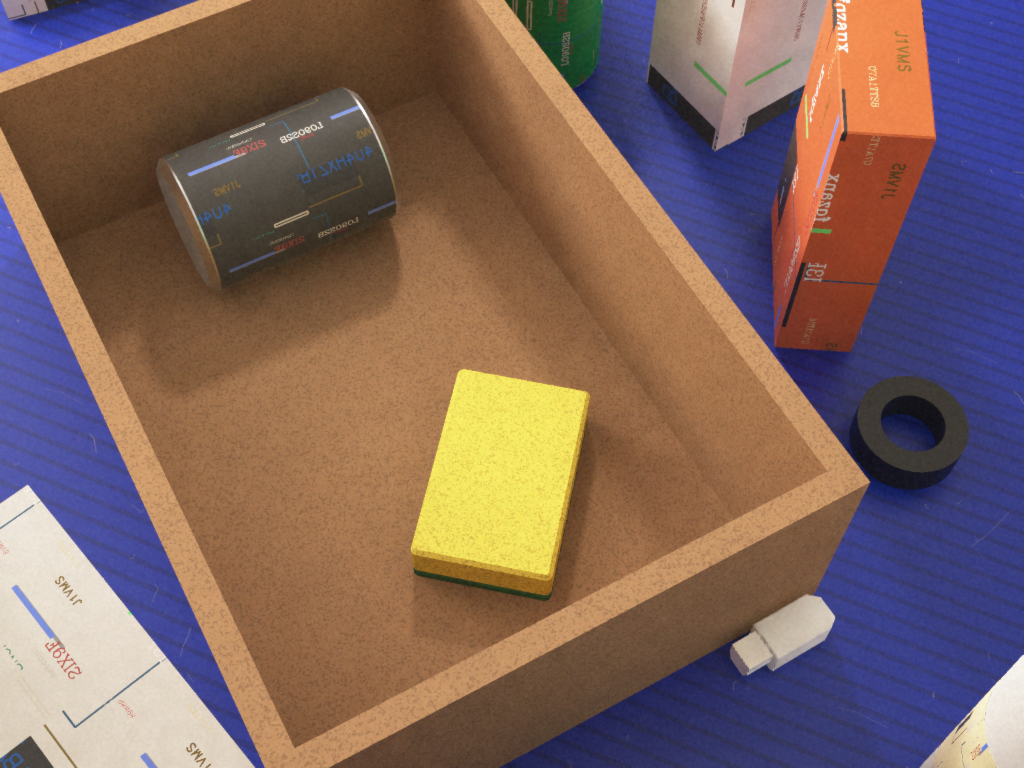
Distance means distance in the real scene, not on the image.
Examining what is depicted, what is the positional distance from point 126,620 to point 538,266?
282 millimetres

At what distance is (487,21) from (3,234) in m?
0.295

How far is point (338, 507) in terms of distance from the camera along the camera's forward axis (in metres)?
0.686

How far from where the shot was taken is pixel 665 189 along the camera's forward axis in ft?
2.601

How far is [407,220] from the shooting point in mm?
777

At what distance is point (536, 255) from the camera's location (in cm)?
76.5

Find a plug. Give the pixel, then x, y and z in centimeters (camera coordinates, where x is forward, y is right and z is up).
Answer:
(783, 635), at (63.8, 12.4, -11.5)

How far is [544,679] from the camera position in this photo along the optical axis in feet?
1.811

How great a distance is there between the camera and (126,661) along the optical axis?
0.648m

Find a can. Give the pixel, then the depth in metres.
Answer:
[280, 187], 0.704 metres

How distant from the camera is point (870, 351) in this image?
2.422 ft

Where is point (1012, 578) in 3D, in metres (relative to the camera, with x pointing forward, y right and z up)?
(0.672, 0.240, -0.093)

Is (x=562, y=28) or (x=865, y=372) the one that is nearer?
(x=865, y=372)

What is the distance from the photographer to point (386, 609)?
0.659m

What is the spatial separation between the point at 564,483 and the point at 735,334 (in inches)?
4.60

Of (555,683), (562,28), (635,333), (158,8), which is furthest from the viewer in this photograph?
(158,8)

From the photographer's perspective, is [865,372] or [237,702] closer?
[237,702]

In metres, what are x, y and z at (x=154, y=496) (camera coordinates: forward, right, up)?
(0.558, -0.143, -0.045)

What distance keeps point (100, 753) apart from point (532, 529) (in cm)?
21.8
